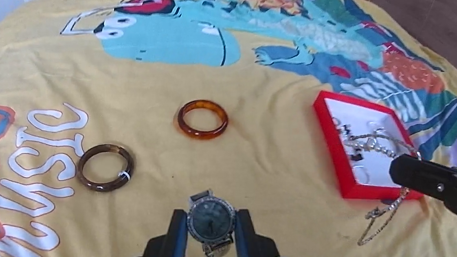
1. To push the red box at [352, 188] off the farther of the photo's left and right edges, which side of it do I poke, right or left?
right
2. Would a person facing the camera need to reach to their right to get the red box at [352, 188]?
no
